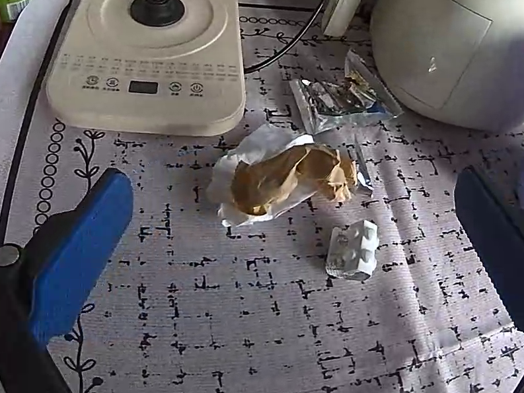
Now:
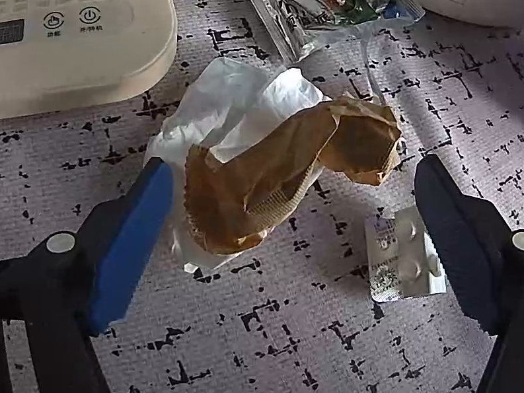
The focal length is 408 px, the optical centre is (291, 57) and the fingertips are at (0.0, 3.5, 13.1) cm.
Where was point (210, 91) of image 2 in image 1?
[257, 140]
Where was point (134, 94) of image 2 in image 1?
[214, 134]
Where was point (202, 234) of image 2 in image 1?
[236, 203]
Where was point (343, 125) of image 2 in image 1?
[311, 154]
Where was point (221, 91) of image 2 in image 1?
[263, 141]
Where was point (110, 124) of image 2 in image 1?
[197, 149]
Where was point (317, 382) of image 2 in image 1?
[279, 311]
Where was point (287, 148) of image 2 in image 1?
[282, 162]
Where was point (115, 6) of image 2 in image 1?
[211, 85]
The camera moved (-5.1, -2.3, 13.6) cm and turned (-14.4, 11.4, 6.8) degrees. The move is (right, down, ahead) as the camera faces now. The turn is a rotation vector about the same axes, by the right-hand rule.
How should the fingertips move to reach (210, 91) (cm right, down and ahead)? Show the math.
Match in image 1: (257, 140)
Lens distortion: small
With the camera's turn undone = (257, 140) rotated by (14.4, -11.4, -6.8) degrees = (178, 46)
Shift in y = 46 - 91 = -45 px
Pixels from centre = 46 - 57 = -11 px
Depth = (focal length · move down - pixels from centre · move ahead) / shift = (408 · (-2.3) - (-11) · 13.6) / (-45) = (-938.4 - (-149.6)) / (-45) = -788.8 / (-45) = 17.5 cm
Right of the camera = (x - centre x) · depth / focal length = (210 - 291) · 17.5 / 408 = -3.5 cm
Down from the camera = (y - centre y) · depth / focal length = (91 - 57) · 17.5 / 408 = 1.5 cm
From the fingertips = (right, down, depth) - fingertips = (-3.5, 1.5, 17.5) - (0.0, 3.5, 13.1) = (-3.5, -2.0, 4.4) cm
If I closed now, would that point be between the fingertips? no
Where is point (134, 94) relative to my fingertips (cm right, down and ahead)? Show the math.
Match in image 1: (214, 134)
Lens distortion: small
With the camera's turn undone = (214, 134) rotated by (14.4, -11.4, -6.8) degrees = (132, 46)
Shift in y = 46 - 94 = -48 px
Pixels from centre = 46 - 57 = -11 px
Depth = (focal length · move down - pixels from centre · move ahead) / shift = (408 · (-2.3) - (-11) · 13.6) / (-48) = (-938.4 - (-149.6)) / (-48) = -788.8 / (-48) = 16.4 cm
Right of the camera ≈ -6.7 cm
Down from the camera ≈ 1.6 cm
From the fingertips = (right, down, depth) - fingertips = (-6.7, 1.6, 16.4) - (0.0, 3.5, 13.1) = (-6.7, -1.9, 3.3) cm
If I closed now, would that point be between the fingertips? no
